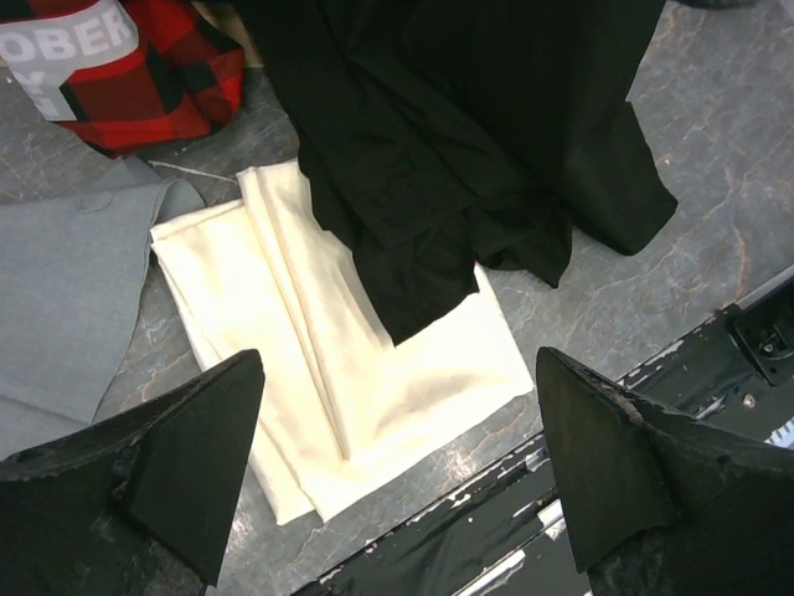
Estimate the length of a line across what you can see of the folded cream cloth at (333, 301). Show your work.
Actual size ~ 24.7 cm
Edges: (267, 167), (414, 465)
Apparent size = sqrt((414 - 267)**2 + (465 - 167)**2) = 332 px
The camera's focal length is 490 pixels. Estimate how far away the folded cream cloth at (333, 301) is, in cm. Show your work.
Distance from the camera = focal length * actual size / apparent size = 490 * 24.7 / 332 = 36.5 cm
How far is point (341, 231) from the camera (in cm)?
35.8
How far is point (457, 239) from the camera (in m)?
0.384
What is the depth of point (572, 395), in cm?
11.7
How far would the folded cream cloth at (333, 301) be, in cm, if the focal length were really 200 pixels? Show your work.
Distance from the camera = focal length * actual size / apparent size = 200 * 24.7 / 332 = 14.9 cm
